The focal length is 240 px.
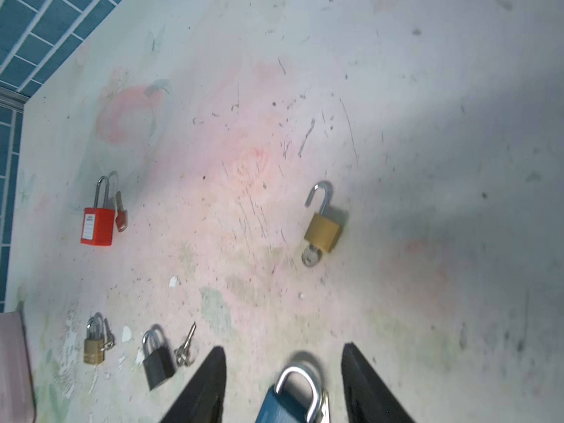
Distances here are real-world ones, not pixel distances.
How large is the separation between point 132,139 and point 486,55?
359 millimetres

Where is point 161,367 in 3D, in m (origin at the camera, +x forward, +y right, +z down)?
(0.222, -0.116, 0.140)

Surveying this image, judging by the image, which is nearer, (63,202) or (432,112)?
(432,112)

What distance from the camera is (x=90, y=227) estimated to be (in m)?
0.305

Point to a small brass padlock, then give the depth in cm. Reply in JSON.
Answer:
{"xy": [322, 231], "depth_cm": 16.2}

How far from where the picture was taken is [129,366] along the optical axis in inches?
10.40

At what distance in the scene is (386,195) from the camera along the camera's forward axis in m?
0.154

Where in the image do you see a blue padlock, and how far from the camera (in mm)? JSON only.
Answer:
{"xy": [288, 403], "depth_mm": 160}

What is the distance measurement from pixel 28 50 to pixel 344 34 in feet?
2.223

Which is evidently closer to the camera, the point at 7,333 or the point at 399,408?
the point at 399,408

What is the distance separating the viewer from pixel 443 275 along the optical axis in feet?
0.439

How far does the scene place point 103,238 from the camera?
0.305 meters

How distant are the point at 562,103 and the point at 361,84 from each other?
10.3cm

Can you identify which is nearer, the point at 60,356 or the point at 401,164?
the point at 401,164

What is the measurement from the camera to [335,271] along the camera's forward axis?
16.3cm

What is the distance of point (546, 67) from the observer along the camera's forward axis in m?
0.125

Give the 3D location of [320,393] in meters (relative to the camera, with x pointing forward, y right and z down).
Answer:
(0.158, 0.026, 0.116)

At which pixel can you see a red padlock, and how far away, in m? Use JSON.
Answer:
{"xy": [97, 223], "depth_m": 0.300}

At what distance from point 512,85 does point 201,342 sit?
0.915 ft

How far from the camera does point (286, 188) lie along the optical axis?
192 millimetres

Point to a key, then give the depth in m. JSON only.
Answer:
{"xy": [310, 256], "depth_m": 0.172}
